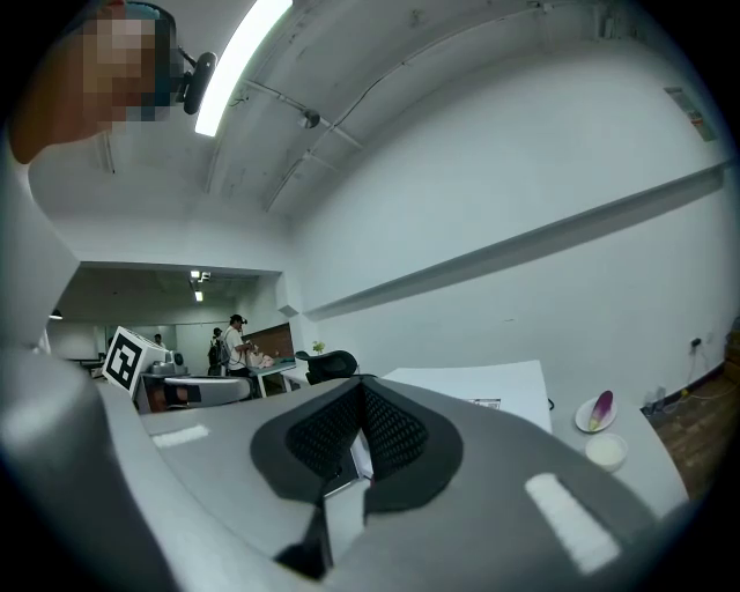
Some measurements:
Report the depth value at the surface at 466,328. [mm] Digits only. 1146
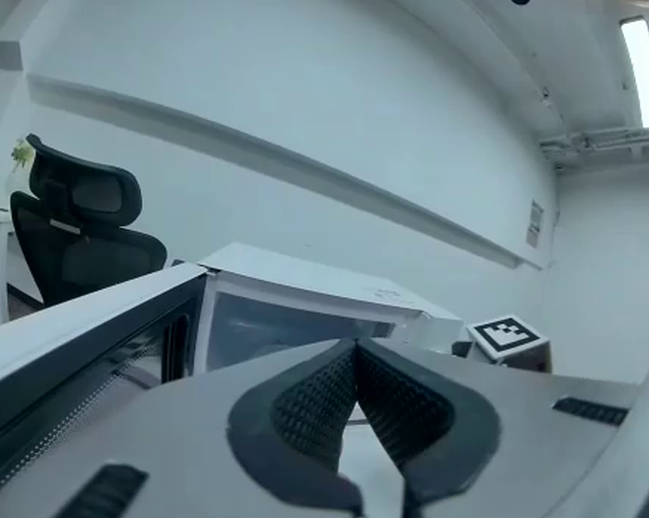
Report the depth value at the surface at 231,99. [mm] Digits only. 1005
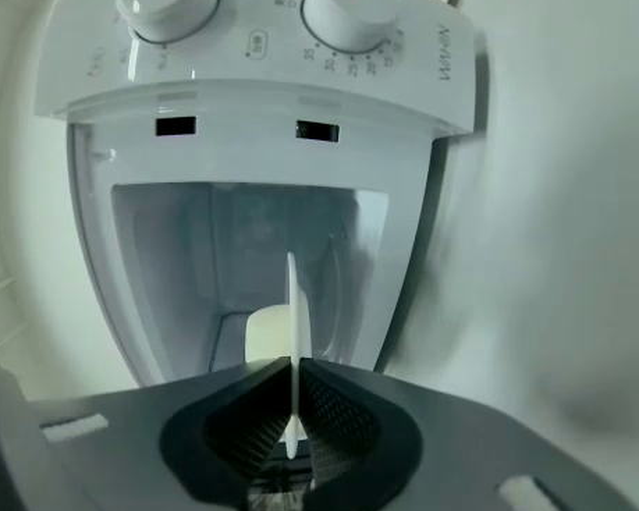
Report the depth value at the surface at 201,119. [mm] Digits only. 88
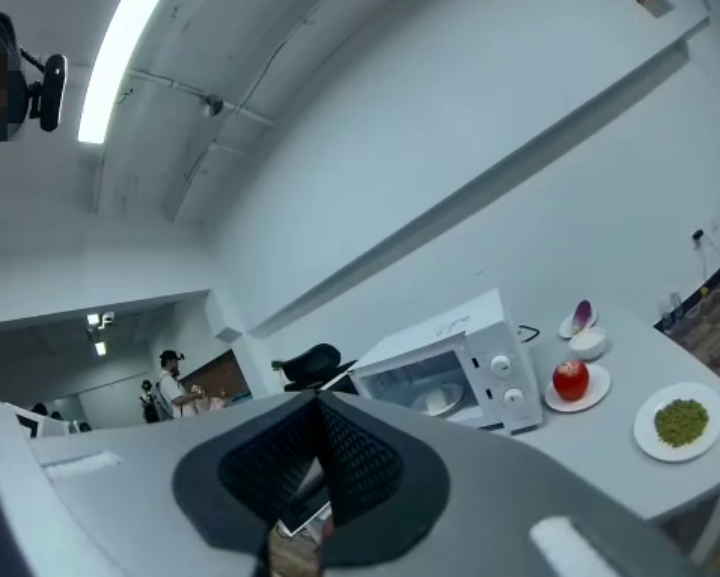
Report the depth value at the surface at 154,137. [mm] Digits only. 1333
